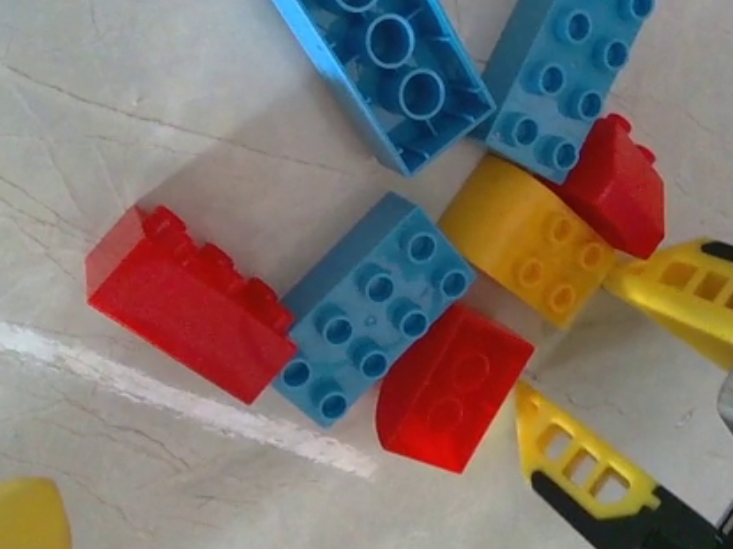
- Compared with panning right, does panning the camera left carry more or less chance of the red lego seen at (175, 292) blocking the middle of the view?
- more
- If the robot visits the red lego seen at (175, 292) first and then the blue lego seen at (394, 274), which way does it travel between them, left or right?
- right
